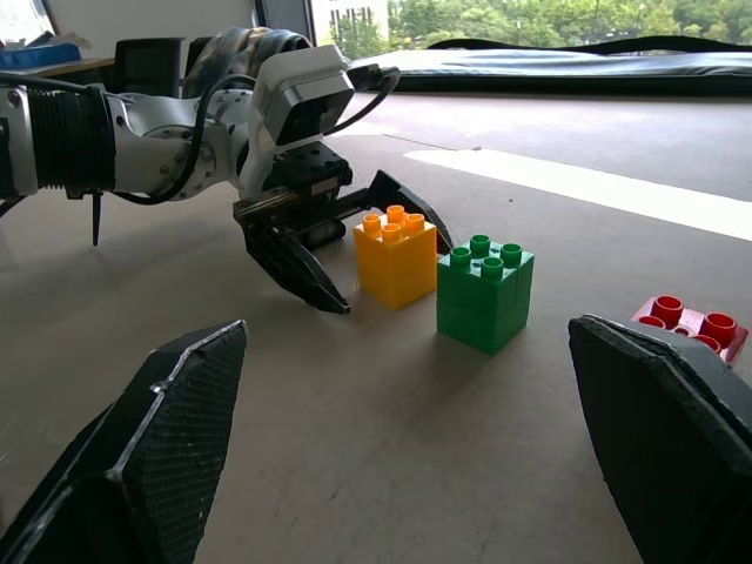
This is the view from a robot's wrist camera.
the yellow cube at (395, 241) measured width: 44 mm
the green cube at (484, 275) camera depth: 201 mm
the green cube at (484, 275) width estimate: 45 mm
